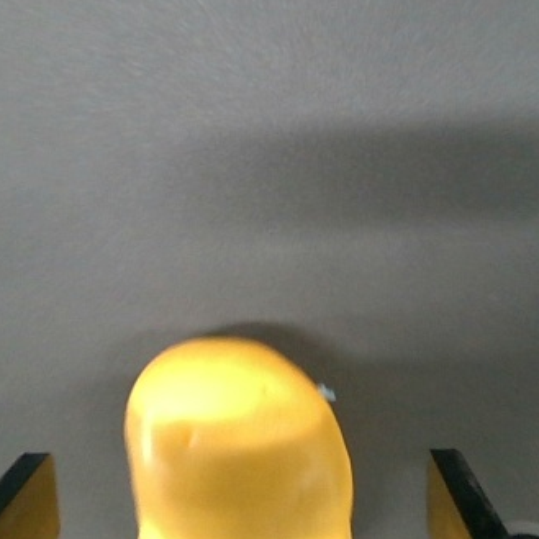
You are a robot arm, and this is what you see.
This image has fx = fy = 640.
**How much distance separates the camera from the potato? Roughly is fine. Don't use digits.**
Seventeen centimetres

